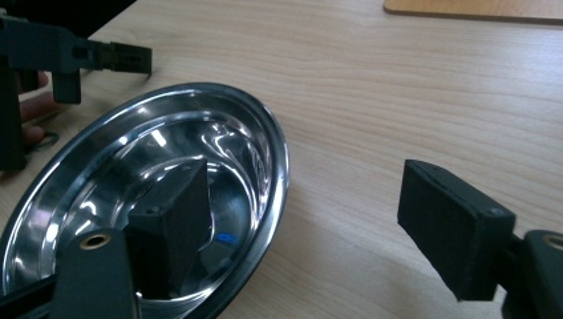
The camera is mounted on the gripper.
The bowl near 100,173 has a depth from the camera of 17.5 cm.
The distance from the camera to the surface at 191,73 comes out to 25.5 cm.
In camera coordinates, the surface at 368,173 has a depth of 15.6 cm.
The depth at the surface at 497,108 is 15.9 cm.
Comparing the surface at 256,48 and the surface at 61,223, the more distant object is the surface at 256,48.
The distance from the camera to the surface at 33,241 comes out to 14.4 cm.
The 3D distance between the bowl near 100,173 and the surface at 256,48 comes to 15.9 cm.
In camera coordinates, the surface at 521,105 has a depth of 15.7 cm.
